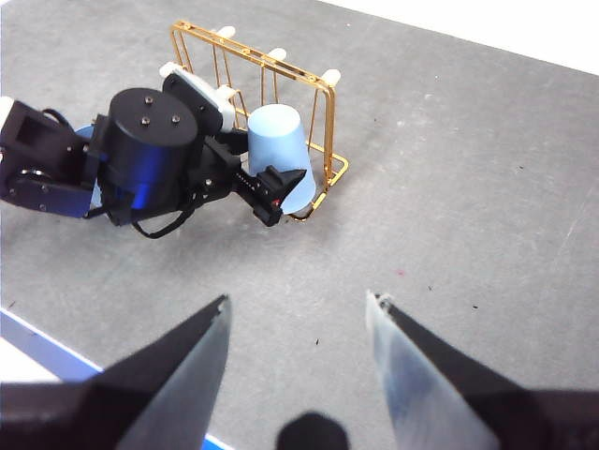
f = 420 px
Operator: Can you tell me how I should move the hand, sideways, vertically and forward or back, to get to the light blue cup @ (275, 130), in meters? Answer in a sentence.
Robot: To bring the fingertips to the light blue cup @ (275, 130), the gripper must move 0.032 m to the left, 0.006 m up and 0.326 m forward.
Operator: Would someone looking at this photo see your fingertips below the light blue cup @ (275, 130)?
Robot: Yes.
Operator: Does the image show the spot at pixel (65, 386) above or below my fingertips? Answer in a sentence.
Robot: In the image, the spot at pixel (65, 386) is below the fingertips.
